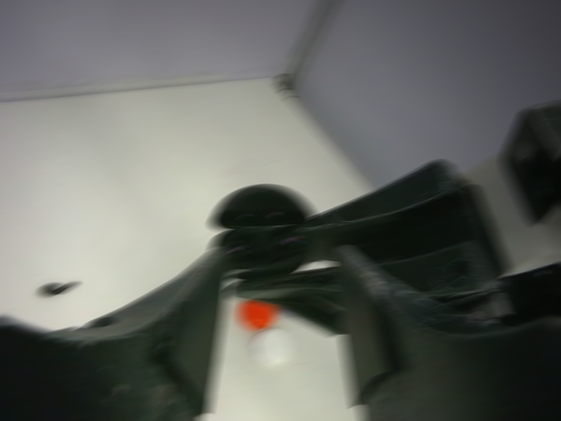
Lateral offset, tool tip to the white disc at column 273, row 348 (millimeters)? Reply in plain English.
Something like 14 mm to the left.
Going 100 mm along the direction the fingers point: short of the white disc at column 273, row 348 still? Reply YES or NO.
NO
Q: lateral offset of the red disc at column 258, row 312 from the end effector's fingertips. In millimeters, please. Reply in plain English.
From here, 35 mm to the left.
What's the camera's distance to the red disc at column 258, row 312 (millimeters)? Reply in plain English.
473 mm, roughly.
